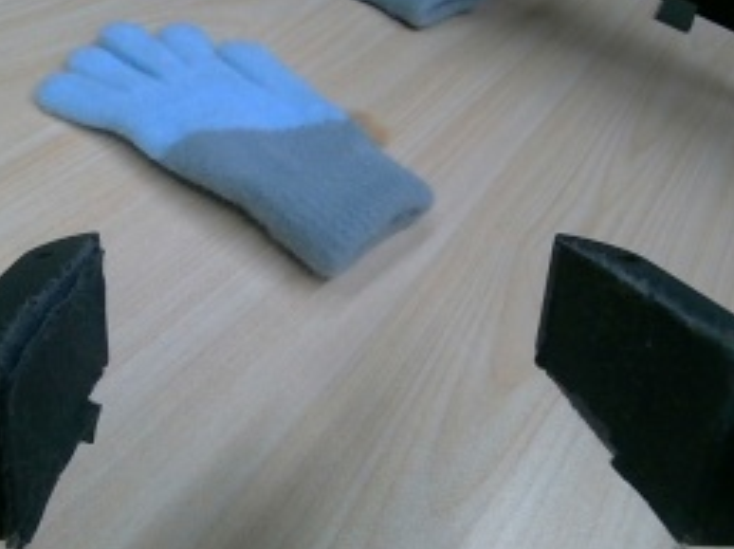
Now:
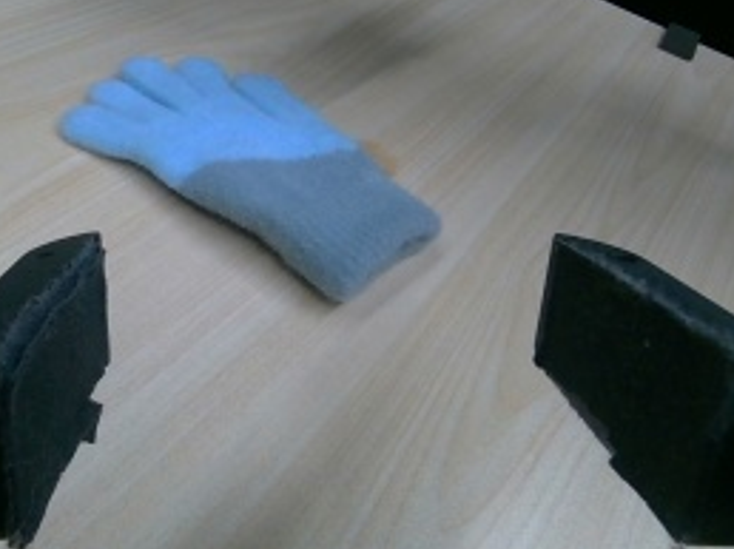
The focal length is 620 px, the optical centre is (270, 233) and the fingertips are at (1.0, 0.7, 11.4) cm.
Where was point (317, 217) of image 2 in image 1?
[305, 190]
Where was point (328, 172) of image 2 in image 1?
[317, 143]
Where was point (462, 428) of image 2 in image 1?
[454, 406]
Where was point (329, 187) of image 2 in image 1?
[317, 158]
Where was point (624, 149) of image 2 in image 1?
[621, 120]
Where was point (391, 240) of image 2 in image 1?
[382, 213]
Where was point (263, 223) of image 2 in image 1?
[248, 195]
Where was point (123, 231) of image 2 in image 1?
[103, 204]
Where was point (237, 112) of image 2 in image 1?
[223, 80]
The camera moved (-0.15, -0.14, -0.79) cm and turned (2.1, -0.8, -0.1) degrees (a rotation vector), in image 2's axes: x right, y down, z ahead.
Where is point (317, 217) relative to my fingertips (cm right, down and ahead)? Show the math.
Same point in image 1: (305, 190)
Lens distortion: small
Without the rotation = (305, 190) rotated by (-2.1, 0.8, 0.1) degrees = (314, 213)
Parallax in y = 213 - 217 = -4 px, too small to triangulate
Depth: about 19.2 cm
Right of the camera = (x - centre x) * depth / focal length = (317 - 270) * 19.2 / 620 = 1.5 cm
Down from the camera = (y - centre y) * depth / focal length = (217 - 233) * 19.2 / 620 = -0.5 cm
From the fingertips = (right, down, depth) - fingertips = (1.5, -0.5, 19.2) - (1.0, 0.7, 11.4) = (0.5, -1.2, 7.8) cm
Would closing now pinch that exact spot? no
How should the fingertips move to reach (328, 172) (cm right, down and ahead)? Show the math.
Same point in image 1: (317, 143)
Lens distortion: small
Without the rotation = (317, 143) rotated by (-2.1, 0.8, 0.1) degrees = (326, 166)
Parallax in y = 166 - 172 = -6 px, too small to triangulate
Depth: about 21.4 cm
Right of the camera = (x - centre x) * depth / focal length = (328 - 270) * 21.4 / 620 = 2.0 cm
Down from the camera = (y - centre y) * depth / focal length = (172 - 233) * 21.4 / 620 = -2.1 cm
From the fingertips = (right, down, depth) - fingertips = (2.0, -2.1, 21.4) - (1.0, 0.7, 11.4) = (1.0, -2.8, 10.0) cm
Would closing now pinch that exact spot? no
